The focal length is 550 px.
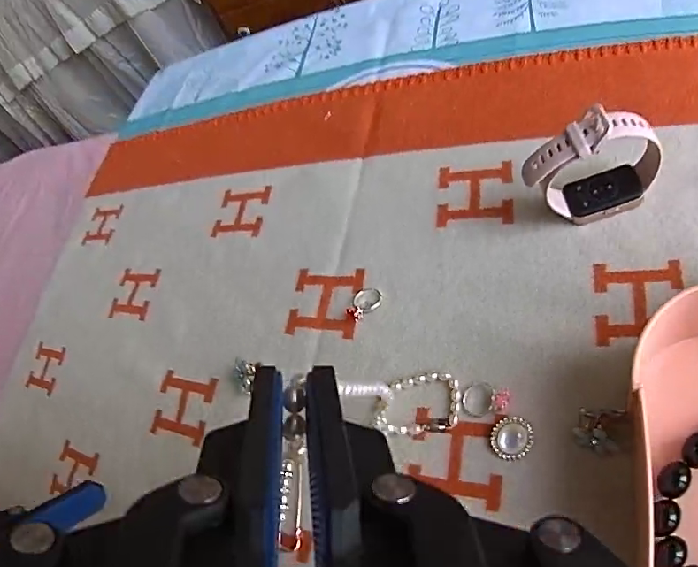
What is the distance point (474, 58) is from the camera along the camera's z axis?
14.29 inches

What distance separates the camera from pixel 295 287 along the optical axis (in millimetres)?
330

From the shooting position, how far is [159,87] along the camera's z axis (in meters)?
0.574

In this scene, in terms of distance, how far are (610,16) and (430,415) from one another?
30.2 centimetres

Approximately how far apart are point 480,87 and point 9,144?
7.024 feet

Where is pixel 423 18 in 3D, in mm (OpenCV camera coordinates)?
(67, -221, 415)

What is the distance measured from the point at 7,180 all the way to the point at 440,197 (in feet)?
3.500

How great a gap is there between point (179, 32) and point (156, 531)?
146.2 cm

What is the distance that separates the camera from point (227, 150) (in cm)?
43.7

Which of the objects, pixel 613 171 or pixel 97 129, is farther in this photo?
pixel 97 129

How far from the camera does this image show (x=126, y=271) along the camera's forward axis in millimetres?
418

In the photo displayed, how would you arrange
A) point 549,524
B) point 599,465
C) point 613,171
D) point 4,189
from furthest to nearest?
point 4,189 → point 613,171 → point 599,465 → point 549,524

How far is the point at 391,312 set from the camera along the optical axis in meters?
0.291

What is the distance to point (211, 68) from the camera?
53.6 centimetres

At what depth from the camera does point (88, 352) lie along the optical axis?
388 millimetres

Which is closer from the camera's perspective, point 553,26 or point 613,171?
point 613,171

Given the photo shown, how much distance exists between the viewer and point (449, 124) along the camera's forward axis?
34.0 cm

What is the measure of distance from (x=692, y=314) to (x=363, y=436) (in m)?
0.164

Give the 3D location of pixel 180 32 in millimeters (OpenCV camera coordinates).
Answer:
(-441, -670, 1284)

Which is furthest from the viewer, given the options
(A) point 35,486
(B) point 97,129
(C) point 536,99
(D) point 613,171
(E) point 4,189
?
(B) point 97,129

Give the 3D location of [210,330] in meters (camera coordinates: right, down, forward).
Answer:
(-0.089, 0.031, 0.343)

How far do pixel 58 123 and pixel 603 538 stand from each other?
183.2cm

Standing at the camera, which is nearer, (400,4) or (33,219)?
(400,4)
